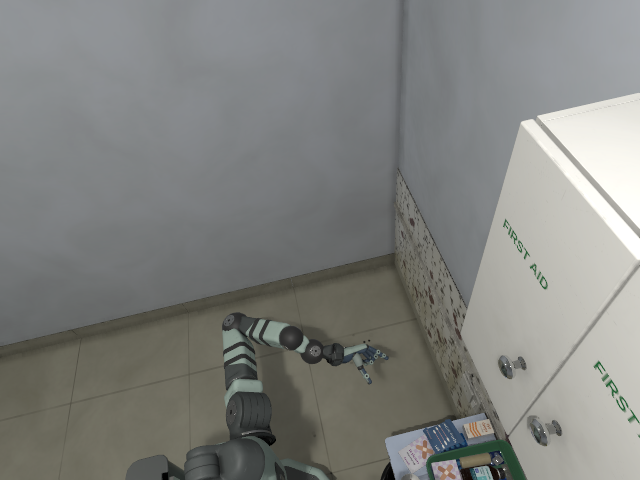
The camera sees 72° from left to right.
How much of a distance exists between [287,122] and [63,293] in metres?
1.402

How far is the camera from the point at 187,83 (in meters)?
1.475

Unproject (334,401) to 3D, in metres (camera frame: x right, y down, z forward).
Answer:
(0.068, 0.754, 2.060)

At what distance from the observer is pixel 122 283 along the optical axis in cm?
217.0

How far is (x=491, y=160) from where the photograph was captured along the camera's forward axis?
1077 mm

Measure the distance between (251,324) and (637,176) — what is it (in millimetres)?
1081

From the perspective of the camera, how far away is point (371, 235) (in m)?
2.288

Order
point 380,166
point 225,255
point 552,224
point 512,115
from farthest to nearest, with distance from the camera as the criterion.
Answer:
point 225,255, point 380,166, point 512,115, point 552,224

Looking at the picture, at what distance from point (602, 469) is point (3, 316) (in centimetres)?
252.0

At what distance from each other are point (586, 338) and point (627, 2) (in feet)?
1.501

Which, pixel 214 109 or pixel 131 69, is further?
pixel 214 109

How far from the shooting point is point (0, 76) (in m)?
1.339

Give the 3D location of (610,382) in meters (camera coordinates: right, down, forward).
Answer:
(0.293, 0.144, 0.445)

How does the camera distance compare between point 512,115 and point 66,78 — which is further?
point 66,78

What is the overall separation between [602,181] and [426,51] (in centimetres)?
103.6

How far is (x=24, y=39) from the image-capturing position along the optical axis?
1277 mm

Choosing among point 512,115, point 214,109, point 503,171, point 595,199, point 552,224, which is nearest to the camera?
point 595,199

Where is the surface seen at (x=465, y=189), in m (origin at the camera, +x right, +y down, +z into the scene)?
(0.421, -0.146, 1.276)

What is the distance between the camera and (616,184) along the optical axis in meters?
0.422

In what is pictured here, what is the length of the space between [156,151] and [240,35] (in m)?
0.542

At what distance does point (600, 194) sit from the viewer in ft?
1.372

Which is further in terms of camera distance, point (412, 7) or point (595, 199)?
point (412, 7)

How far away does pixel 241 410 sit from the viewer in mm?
1115
